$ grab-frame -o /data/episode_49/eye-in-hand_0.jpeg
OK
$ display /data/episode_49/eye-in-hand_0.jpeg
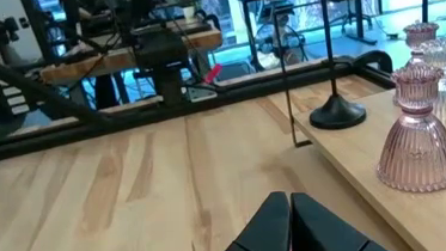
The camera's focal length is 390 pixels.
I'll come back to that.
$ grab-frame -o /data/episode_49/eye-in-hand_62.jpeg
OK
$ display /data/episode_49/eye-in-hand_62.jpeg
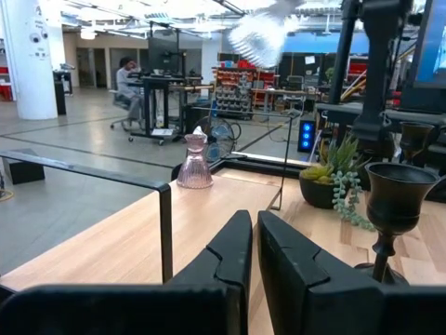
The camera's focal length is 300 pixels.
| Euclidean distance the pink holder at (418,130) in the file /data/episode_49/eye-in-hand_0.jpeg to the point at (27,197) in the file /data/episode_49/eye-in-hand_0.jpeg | 51 centimeters |
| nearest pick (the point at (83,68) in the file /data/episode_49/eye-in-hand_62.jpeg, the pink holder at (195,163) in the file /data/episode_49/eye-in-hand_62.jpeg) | the pink holder at (195,163) in the file /data/episode_49/eye-in-hand_62.jpeg |
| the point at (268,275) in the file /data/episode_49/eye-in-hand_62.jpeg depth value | 9 centimeters |
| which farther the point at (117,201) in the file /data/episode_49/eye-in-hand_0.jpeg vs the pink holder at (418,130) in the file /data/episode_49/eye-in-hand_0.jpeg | the point at (117,201) in the file /data/episode_49/eye-in-hand_0.jpeg |
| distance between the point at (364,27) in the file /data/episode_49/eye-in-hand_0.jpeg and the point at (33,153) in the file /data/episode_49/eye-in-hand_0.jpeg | 520 centimeters |
